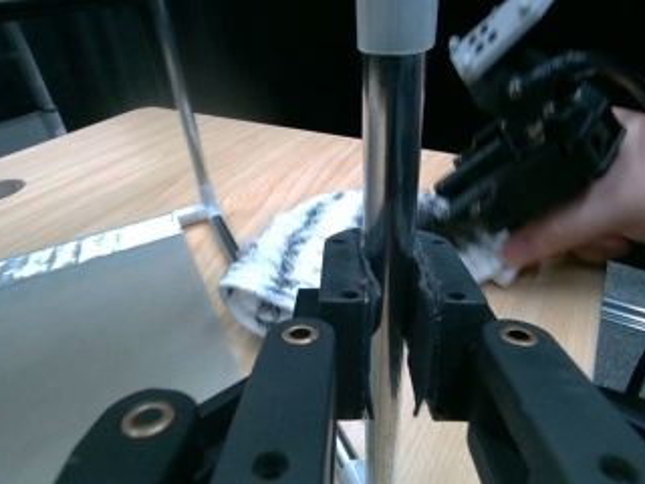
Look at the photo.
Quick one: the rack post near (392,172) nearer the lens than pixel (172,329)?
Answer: Yes.
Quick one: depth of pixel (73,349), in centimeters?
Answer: 25.0 cm, roughly.
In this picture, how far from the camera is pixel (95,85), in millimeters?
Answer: Looks like 1936 mm.
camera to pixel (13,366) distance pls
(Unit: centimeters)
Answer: About 24.4 cm.
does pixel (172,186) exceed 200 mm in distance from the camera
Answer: Yes.
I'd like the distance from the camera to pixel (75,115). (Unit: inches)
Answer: I'd say 75.6 in.
